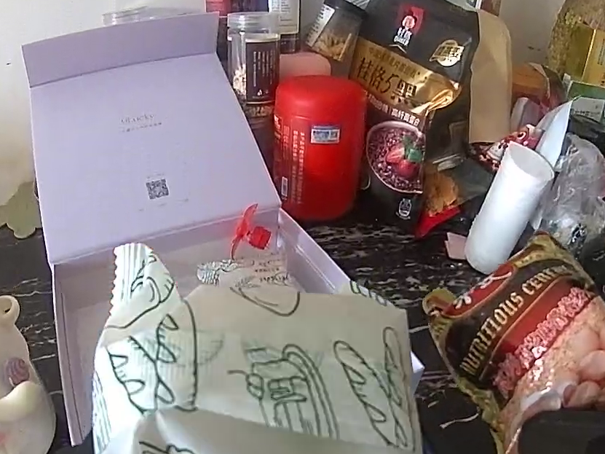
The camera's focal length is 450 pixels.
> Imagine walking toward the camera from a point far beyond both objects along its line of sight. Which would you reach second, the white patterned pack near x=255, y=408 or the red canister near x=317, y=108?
the white patterned pack
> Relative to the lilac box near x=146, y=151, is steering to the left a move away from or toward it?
toward
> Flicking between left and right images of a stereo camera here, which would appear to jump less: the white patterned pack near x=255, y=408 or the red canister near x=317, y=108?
the red canister
